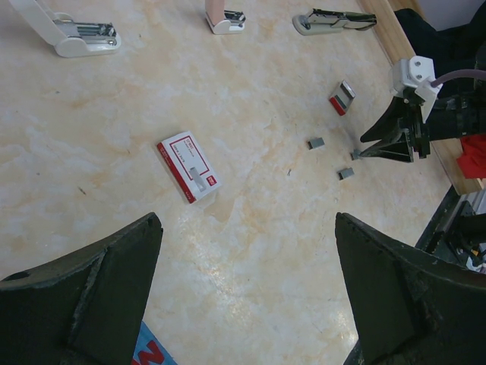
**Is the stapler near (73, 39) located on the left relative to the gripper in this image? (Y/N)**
Y.

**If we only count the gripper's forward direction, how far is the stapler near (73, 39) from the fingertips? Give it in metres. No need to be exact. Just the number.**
0.18

